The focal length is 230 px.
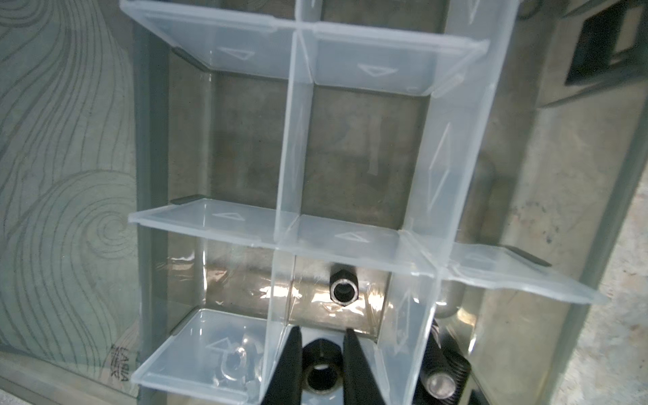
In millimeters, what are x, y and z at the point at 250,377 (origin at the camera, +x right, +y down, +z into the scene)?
(-35, 81, 116)

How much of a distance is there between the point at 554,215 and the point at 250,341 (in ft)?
0.631

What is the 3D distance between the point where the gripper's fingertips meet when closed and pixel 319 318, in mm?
63

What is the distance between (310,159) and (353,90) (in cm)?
4.4

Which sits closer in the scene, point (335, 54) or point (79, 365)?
point (335, 54)

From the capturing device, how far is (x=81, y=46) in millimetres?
139

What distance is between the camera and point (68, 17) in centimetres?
13.7

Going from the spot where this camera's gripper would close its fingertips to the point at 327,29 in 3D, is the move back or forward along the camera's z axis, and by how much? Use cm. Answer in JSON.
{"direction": "back", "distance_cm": 2.0}

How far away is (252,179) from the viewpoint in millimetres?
143

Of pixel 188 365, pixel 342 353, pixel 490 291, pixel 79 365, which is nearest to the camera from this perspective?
pixel 342 353

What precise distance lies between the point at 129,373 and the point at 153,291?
0.085 m

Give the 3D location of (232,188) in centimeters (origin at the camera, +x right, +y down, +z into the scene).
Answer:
(-5.5, -1.1, 14.4)

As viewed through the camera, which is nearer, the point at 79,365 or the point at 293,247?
the point at 293,247

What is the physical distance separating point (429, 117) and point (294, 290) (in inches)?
5.01

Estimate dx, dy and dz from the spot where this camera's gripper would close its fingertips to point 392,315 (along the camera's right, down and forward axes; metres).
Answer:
(0.043, 0.007, 0.037)

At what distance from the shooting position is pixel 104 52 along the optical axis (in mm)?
138

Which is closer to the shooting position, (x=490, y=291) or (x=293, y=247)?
(x=293, y=247)

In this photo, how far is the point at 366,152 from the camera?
0.134m

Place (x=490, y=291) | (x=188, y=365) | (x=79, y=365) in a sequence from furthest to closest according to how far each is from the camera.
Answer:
(x=79, y=365), (x=490, y=291), (x=188, y=365)

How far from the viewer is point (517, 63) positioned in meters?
0.120

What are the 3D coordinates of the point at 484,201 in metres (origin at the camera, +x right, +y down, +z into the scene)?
(0.097, -0.003, 0.133)

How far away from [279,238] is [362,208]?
66 mm

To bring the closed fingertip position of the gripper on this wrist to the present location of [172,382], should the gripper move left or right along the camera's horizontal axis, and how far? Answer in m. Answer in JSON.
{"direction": "left", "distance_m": 0.069}

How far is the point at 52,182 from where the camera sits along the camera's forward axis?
15.7 centimetres

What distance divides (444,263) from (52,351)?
29.2 cm

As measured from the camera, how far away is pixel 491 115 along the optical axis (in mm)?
125

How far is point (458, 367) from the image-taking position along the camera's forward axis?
13.7 cm
